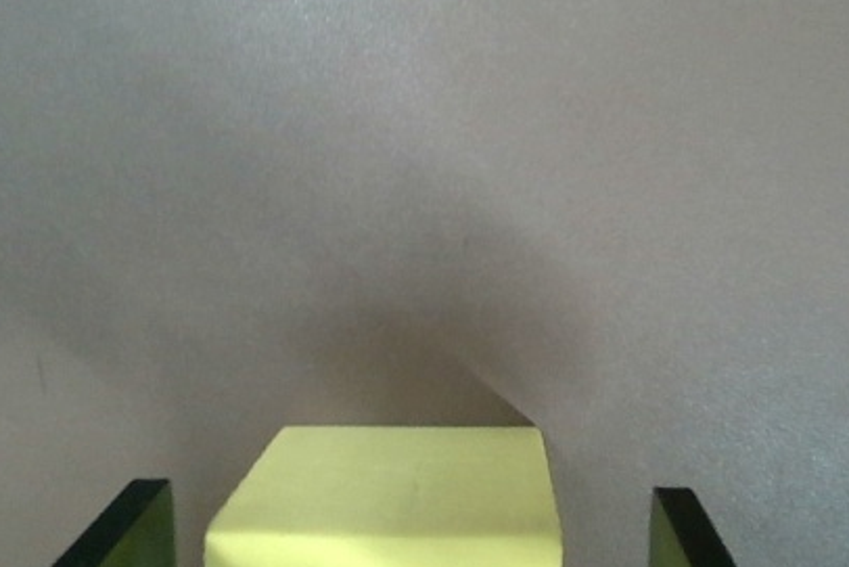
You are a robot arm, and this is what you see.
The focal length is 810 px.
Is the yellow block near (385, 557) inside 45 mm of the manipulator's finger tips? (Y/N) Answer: Y
